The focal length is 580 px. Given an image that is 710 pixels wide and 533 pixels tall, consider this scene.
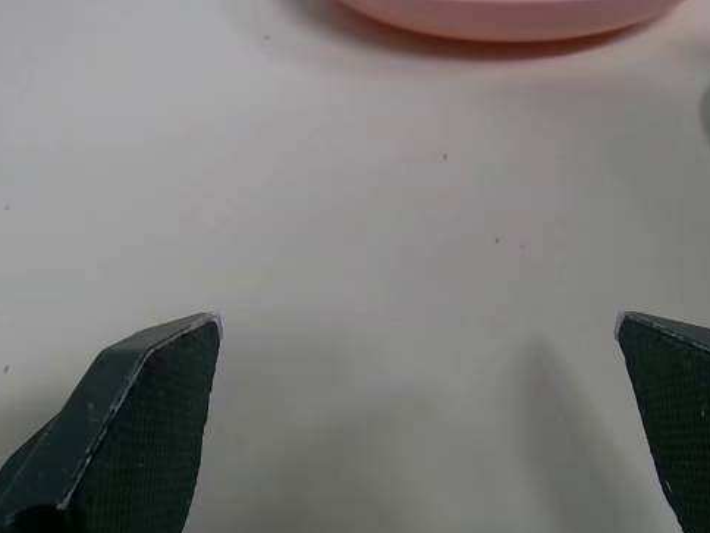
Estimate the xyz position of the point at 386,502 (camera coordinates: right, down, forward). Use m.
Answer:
(0.006, 0.045, 0.108)

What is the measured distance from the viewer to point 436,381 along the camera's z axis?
0.13 meters

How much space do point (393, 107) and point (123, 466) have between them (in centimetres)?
17.1

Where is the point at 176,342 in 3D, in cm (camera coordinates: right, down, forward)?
(-2.6, 1.1, 8.4)

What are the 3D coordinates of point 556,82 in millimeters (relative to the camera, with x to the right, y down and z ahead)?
(75, -68, 215)

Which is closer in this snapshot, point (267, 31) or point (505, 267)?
point (505, 267)

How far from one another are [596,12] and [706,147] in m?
0.06

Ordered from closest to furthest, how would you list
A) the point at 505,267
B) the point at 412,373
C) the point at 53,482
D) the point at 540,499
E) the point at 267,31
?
1. the point at 53,482
2. the point at 540,499
3. the point at 412,373
4. the point at 505,267
5. the point at 267,31

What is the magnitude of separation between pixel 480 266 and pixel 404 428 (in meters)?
0.05

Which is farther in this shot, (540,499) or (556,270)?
(556,270)

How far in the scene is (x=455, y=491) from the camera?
4.31 inches

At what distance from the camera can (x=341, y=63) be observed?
0.772ft

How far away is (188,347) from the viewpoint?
0.09m

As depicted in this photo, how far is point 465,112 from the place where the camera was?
0.20m

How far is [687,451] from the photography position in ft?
0.26

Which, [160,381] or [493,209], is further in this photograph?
[493,209]

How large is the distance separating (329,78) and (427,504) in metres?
0.17

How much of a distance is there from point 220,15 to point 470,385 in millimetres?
228

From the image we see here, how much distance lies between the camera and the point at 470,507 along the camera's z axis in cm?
10.7

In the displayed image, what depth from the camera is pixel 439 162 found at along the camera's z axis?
0.610 ft

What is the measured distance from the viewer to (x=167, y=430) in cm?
7.8

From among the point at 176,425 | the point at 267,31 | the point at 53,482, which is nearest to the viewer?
the point at 53,482
